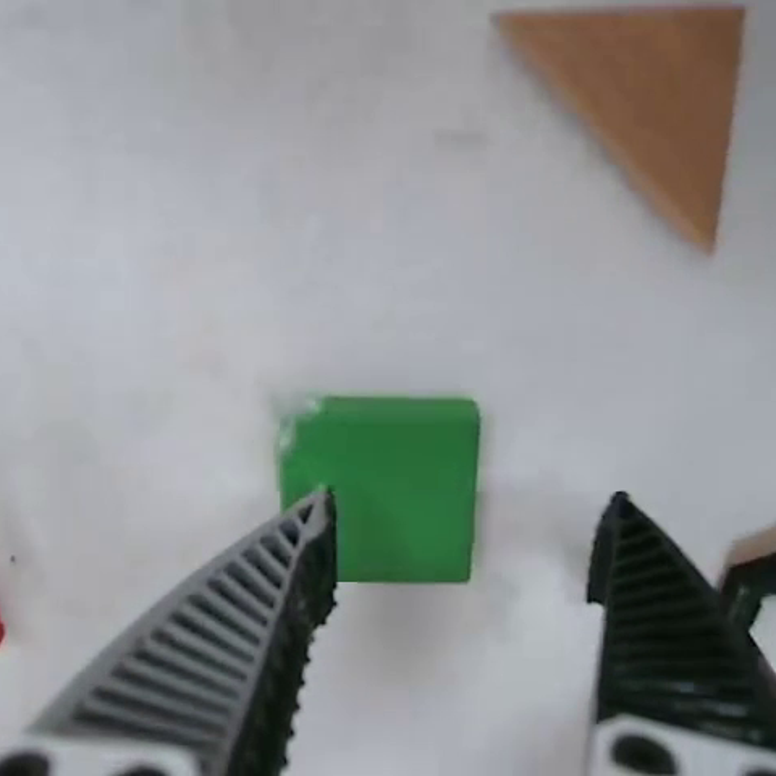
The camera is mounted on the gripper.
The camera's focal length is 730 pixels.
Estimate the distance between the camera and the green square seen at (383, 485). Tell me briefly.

135 mm, roughly.

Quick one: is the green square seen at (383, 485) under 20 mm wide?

No.

